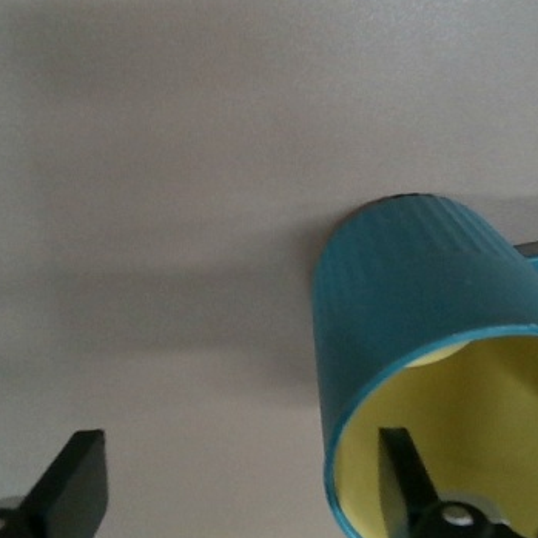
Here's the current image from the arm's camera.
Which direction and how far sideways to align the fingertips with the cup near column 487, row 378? 8.2 centimeters right
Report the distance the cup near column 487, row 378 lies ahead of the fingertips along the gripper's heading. about 4.0 centimeters
